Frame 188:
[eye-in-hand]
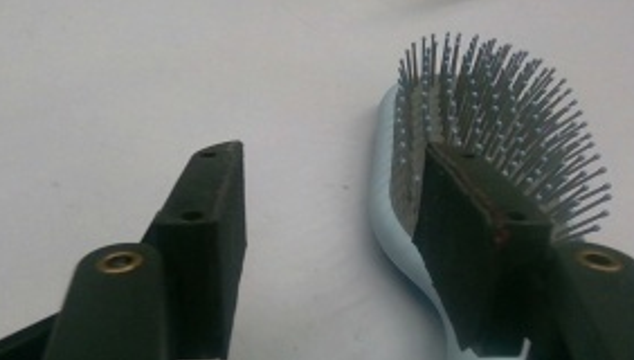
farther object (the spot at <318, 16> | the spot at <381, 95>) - The spot at <318, 16>
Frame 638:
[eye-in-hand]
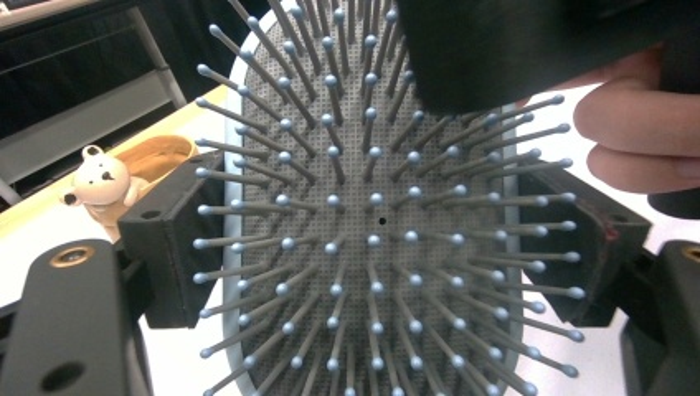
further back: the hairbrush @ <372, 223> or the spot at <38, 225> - The spot at <38, 225>
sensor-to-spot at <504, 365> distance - 90 millimeters
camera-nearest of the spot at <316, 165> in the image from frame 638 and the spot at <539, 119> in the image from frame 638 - The spot at <316, 165> in the image from frame 638
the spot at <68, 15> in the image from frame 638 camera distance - 900 millimeters
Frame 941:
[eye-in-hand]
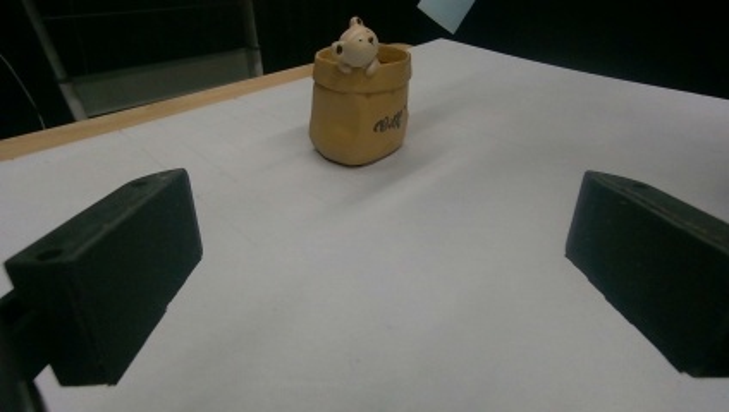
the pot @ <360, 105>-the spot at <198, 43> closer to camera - The pot @ <360, 105>
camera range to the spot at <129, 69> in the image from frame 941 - 1484 millimeters
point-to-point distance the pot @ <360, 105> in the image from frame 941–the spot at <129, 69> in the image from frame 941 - 1607 millimeters
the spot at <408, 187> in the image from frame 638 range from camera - 89 millimeters
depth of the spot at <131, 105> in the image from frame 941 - 1531 millimeters
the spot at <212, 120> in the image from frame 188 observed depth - 204 millimeters
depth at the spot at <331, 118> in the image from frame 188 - 216 millimeters
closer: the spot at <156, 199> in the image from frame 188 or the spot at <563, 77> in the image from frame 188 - The spot at <156, 199> in the image from frame 188
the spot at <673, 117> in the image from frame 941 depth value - 404 millimeters
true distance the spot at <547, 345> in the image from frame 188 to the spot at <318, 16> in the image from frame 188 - 235 millimeters
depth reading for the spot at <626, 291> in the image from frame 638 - 73 millimeters
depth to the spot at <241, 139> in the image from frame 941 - 336 millimeters
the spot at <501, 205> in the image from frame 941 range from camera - 265 millimeters
